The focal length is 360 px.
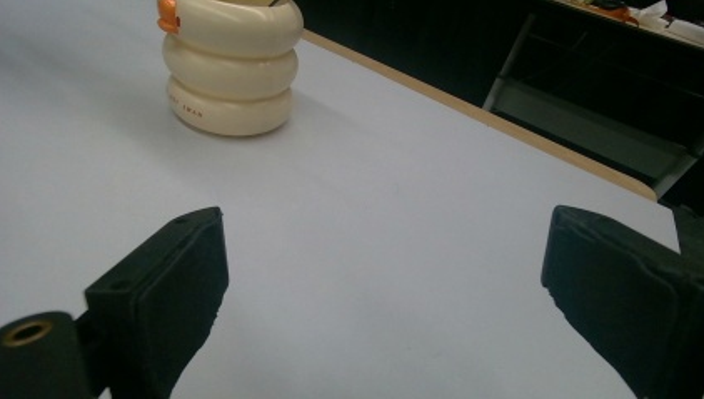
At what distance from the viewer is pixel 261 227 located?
0.740 ft

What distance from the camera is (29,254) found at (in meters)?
0.178

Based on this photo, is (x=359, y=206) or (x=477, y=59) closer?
(x=359, y=206)

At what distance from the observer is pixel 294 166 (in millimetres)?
283

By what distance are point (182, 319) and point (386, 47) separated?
1861 millimetres

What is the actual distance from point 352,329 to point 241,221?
0.097m

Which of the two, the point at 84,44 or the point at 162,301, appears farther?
the point at 84,44

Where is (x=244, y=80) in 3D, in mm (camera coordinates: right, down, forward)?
(-78, -86, 261)

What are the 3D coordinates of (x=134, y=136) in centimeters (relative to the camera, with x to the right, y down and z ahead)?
(-16.3, -4.7, 26.8)

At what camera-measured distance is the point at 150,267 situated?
0.209 feet

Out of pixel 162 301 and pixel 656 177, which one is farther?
pixel 656 177

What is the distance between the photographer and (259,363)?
0.163 metres

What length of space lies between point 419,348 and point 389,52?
1775mm

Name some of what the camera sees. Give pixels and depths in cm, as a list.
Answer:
- cup [231,69]: 25.4 cm

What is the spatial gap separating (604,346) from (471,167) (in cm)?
27.9

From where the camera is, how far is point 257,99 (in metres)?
0.277

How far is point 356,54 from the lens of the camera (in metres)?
0.582

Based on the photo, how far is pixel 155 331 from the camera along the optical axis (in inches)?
2.43
